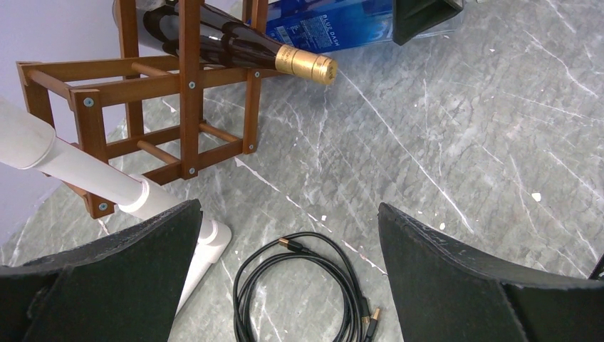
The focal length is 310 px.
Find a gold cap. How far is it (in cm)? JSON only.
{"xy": [300, 63], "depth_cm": 33.3}
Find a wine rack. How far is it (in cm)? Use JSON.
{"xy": [45, 76], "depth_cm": 29.5}
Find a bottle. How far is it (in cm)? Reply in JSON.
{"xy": [236, 46], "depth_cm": 35.4}
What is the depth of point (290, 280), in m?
0.382
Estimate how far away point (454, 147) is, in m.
0.390
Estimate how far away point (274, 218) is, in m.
0.422
